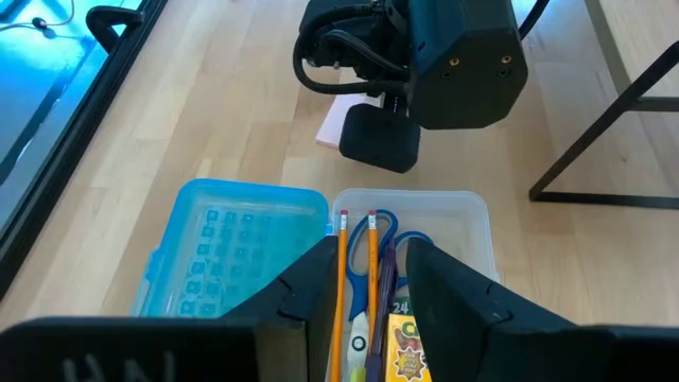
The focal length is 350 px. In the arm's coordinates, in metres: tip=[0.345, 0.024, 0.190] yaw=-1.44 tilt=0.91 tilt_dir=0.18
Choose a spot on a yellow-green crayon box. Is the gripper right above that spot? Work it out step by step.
Yellow-green crayon box: at (408, 345)
Spot straight below the gripper: (371, 344)
Offset right in the picture ≈ 0.026 m
Offset up in the picture ≈ -0.002 m
Picture right, in the arm's axes = (cos(yaw), sin(yaw)) = (cos(-1.44), sin(-1.44)) = (0.130, -0.991)
Picture up, in the arm's axes = (-sin(yaw), cos(yaw)) = (0.991, 0.130)
Move = offset right × picture right + offset up × picture up = 0.026 × (0.130, -0.991) + (-0.002) × (0.991, 0.130) = (0.001, -0.026) m
Target = tip + move = (0.345, 0.024) + (0.001, -0.026) = (0.346, -0.002) m
Distance to move = √(0.001² + (-0.026)²) = 0.026 m
Lined up (within 0.02 m)? 0.026 ≥ 0.02, so no
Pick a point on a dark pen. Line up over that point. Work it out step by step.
Dark pen: at (387, 281)
Spot straight below the gripper: (371, 344)
Offset right in the picture ≈ 0.015 m
Offset up in the picture ≈ 0.050 m
Picture right, in the arm's axes = (cos(yaw), sin(yaw)) = (cos(-1.44), sin(-1.44)) = (0.130, -0.991)
Picture up, in the arm's axes = (-sin(yaw), cos(yaw)) = (0.991, 0.130)
Move = offset right × picture right + offset up × picture up = 0.015 × (0.130, -0.991) + 0.050 × (0.991, 0.130) = (0.052, -0.008) m
Target = tip + move = (0.345, 0.024) + (0.052, -0.008) = (0.397, 0.016) m
Distance to move = √(0.052² + (-0.008)²) = 0.053 m
Lined up before the move (within 0.02 m)? 0.053 ≥ 0.02, so no
